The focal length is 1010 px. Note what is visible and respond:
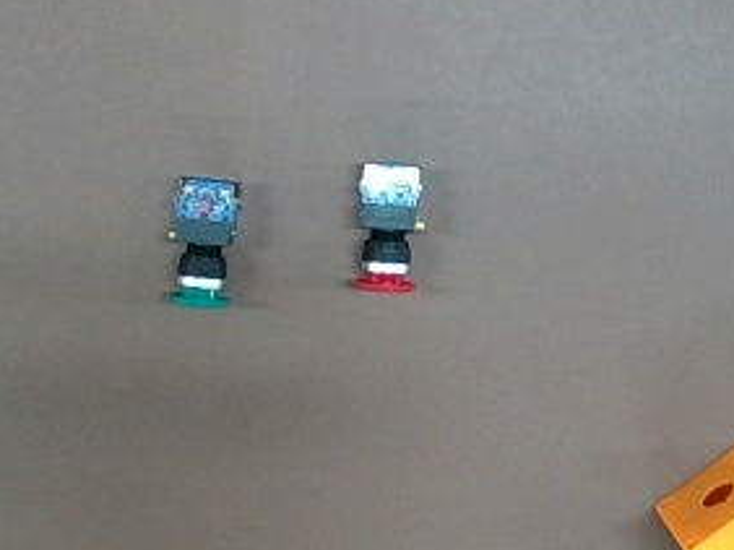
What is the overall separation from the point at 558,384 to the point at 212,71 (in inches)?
11.44

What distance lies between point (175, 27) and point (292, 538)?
33.1cm

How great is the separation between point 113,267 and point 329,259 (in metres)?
0.136

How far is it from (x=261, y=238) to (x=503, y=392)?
180 millimetres

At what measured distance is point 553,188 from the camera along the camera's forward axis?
2.033ft

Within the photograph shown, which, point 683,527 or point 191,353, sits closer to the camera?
point 683,527

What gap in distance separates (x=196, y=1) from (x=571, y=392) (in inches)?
13.24

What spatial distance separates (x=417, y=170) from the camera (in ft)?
1.965

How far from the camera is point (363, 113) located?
2.025ft

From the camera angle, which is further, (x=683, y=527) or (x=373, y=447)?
(x=373, y=447)

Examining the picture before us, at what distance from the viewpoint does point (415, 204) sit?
597mm

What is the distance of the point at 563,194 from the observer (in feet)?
2.034

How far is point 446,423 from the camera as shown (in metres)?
0.643

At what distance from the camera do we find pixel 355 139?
62.0 cm

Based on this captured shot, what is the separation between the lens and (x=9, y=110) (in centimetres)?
62.5

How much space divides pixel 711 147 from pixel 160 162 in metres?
0.341

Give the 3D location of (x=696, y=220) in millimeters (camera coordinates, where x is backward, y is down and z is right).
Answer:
(-619, -34, 204)

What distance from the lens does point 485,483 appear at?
25.51 inches

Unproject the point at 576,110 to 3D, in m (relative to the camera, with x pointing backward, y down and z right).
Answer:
(-0.612, -0.101, 0.129)

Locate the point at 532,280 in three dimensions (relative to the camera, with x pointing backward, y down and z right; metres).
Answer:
(-0.628, 0.003, 0.103)
